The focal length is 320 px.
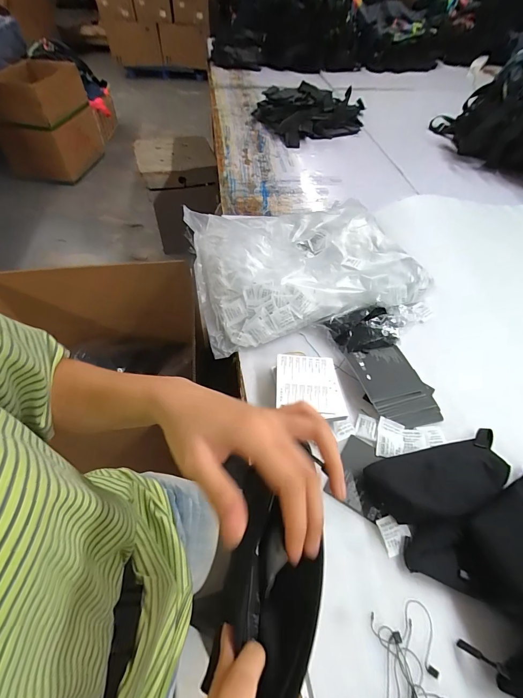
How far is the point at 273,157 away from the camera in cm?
113.1

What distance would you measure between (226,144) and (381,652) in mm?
1420

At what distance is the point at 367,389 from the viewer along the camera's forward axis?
53.0 cm

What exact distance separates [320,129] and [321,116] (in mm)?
63

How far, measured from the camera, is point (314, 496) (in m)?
0.208

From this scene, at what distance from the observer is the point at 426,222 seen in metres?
0.931

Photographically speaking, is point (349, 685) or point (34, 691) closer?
point (34, 691)

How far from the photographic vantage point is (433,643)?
0.359 metres

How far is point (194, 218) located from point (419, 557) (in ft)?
2.392

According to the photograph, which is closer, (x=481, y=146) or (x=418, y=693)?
(x=418, y=693)

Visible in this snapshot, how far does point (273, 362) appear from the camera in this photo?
2.002 feet

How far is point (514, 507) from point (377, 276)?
42.1 cm

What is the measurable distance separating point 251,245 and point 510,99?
115.8 centimetres

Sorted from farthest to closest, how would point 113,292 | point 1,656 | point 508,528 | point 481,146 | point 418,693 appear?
1. point 481,146
2. point 113,292
3. point 508,528
4. point 418,693
5. point 1,656

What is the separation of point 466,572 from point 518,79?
5.019 ft

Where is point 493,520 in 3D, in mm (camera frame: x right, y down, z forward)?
(283, 209, 394)

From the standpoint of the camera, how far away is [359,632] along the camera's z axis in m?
0.360

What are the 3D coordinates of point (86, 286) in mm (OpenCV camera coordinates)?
(-564, -201, 1043)

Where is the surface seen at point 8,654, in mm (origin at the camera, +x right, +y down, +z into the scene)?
(-141, 170, 180)

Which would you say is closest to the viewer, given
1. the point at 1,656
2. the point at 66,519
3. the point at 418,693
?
the point at 1,656

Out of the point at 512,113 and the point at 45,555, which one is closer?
the point at 45,555

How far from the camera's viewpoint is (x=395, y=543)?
0.413 m

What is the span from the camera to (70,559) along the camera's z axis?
23.0cm
